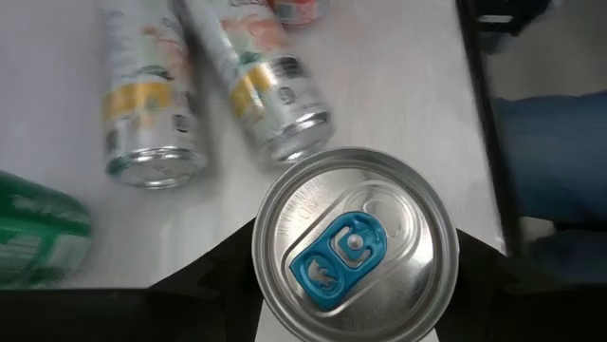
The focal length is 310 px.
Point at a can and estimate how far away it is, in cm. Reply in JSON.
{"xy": [357, 250], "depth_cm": 7.6}
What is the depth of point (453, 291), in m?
0.071
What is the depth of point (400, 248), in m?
0.076
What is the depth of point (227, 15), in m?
0.196
